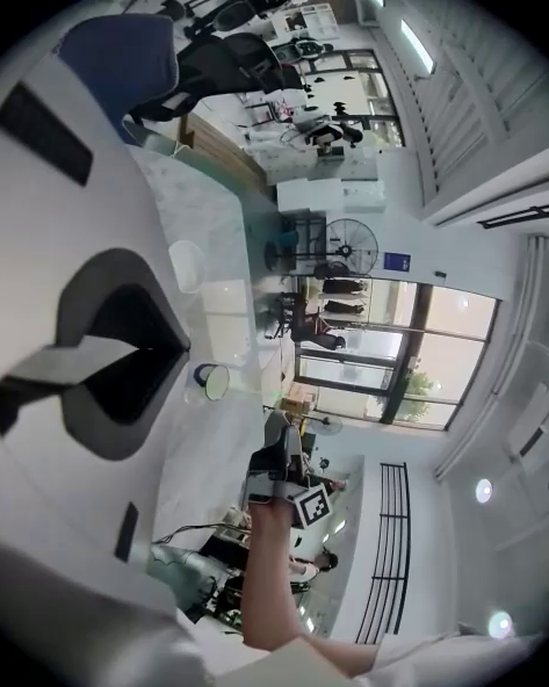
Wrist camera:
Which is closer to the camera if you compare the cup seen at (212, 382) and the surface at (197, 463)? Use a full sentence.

Of the cup seen at (212, 382) and the surface at (197, 463), the camera is closer to the cup seen at (212, 382).

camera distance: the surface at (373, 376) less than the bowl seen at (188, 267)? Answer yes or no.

No.

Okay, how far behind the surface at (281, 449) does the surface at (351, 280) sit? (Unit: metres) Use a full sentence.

From the camera, the surface at (351, 280) is more distant than the surface at (281, 449) by 2.59 meters.

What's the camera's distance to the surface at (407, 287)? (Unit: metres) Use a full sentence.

The distance between the lens and the surface at (407, 287) is 2.69 meters.

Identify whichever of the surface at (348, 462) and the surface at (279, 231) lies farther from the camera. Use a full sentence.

Comparing the surface at (279, 231) and the surface at (348, 462), the more distant object is the surface at (348, 462).

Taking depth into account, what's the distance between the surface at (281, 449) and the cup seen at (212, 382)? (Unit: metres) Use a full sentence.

The vector from the surface at (281, 449) to the cup seen at (212, 382) has a length of 0.18 meters.

